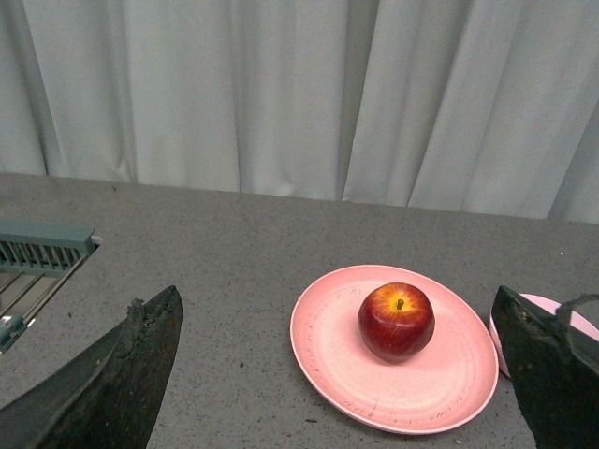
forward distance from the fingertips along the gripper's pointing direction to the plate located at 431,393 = 0.17 meters
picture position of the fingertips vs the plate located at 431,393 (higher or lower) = Higher
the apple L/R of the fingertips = Right
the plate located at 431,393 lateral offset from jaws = 0.13 meters to the right
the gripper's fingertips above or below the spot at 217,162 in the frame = Below
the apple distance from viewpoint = 0.38 meters
